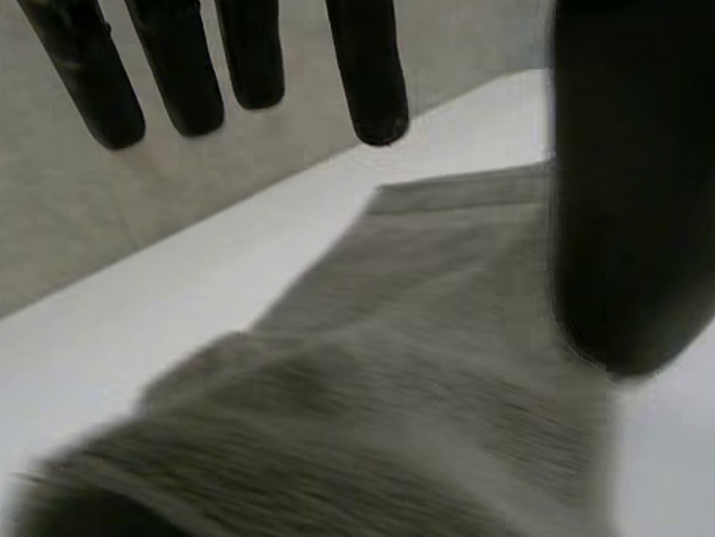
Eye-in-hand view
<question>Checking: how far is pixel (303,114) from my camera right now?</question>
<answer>0.796 metres.</answer>
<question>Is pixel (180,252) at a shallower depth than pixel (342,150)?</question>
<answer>Yes.</answer>
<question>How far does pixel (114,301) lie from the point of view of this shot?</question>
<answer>0.582 metres.</answer>
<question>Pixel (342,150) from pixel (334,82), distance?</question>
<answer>0.090 metres.</answer>
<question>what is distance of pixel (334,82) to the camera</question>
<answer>0.815 metres.</answer>
